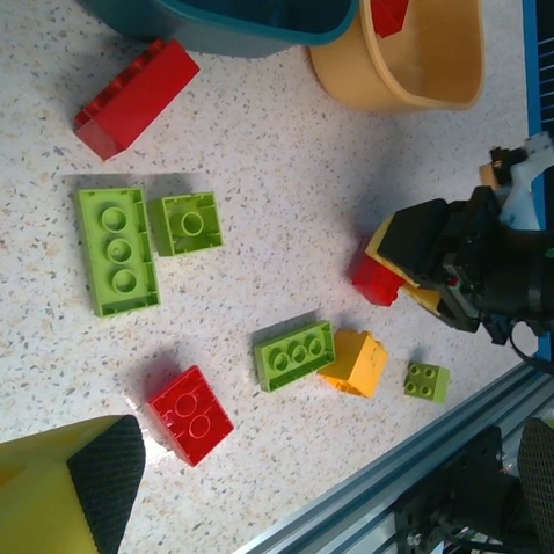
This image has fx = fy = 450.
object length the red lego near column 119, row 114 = 69 millimetres
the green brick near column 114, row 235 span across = 33 millimetres
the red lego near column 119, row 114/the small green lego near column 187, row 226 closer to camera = The red lego
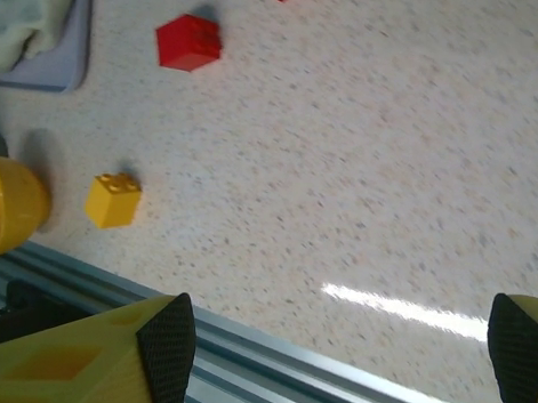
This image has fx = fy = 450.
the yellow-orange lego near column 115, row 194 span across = 41 millimetres
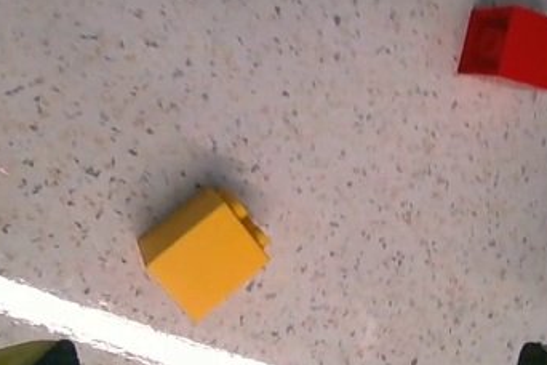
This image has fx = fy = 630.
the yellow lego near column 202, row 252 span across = 41 millimetres
